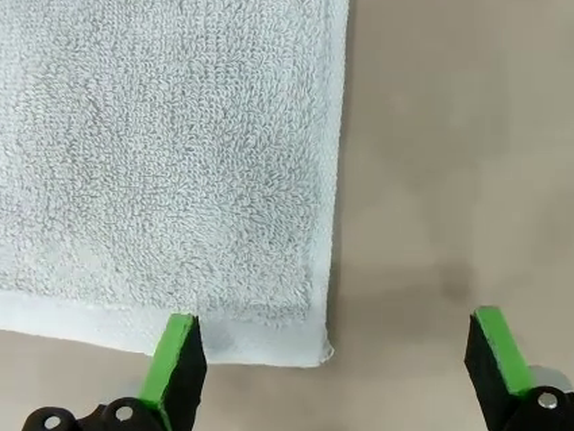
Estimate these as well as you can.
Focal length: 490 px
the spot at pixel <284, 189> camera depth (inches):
6
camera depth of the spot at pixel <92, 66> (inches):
5
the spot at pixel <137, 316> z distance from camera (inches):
6
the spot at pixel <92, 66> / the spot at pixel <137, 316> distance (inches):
3
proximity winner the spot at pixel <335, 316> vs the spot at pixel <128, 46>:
spot at pixel <128, 46>
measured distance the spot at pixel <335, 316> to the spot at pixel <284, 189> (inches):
2
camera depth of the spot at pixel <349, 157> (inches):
5
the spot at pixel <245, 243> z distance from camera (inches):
6
